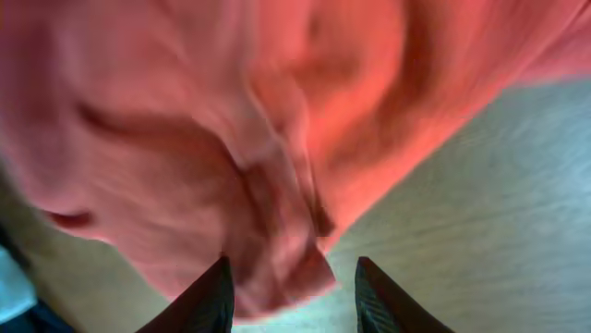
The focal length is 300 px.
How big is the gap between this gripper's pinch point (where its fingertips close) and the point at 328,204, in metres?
0.034

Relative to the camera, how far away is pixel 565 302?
0.408ft

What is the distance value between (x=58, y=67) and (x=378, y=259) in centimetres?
15.2

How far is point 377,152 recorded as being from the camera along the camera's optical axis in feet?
0.353

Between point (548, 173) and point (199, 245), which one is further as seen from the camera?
point (199, 245)

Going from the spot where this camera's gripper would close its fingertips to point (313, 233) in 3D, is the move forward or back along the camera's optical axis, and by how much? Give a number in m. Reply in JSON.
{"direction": "forward", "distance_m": 0.032}

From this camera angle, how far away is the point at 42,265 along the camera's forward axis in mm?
190

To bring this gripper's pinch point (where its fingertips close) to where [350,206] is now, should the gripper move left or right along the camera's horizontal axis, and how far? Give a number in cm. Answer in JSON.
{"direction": "right", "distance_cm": 2.3}

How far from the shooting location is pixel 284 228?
128 millimetres

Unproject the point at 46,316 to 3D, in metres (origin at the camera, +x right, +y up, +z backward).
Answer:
(-0.175, -0.104, -0.208)

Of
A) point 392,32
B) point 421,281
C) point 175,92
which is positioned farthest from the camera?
point 421,281

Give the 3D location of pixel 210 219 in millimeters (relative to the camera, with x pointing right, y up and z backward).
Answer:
(-39, -24, -136)

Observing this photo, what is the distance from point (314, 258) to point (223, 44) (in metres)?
0.094

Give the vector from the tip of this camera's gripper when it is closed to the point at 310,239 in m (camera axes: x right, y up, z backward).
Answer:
(0.007, 0.003, -0.034)

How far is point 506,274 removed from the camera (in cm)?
12.4

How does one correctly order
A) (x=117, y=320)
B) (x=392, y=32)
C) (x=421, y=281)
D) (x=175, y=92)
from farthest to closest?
1. (x=117, y=320)
2. (x=421, y=281)
3. (x=175, y=92)
4. (x=392, y=32)

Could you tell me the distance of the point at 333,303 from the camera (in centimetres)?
15.2

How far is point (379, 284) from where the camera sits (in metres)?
0.074

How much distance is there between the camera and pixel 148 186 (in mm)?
132

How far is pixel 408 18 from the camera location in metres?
0.087

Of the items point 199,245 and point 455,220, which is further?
point 199,245

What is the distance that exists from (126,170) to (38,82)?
0.047 meters

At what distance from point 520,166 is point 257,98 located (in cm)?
9.4

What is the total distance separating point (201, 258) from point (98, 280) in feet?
0.295

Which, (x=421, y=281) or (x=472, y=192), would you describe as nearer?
(x=472, y=192)

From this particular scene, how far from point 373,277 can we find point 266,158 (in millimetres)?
58

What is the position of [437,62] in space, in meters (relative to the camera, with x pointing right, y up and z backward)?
(0.043, 0.032, -0.090)
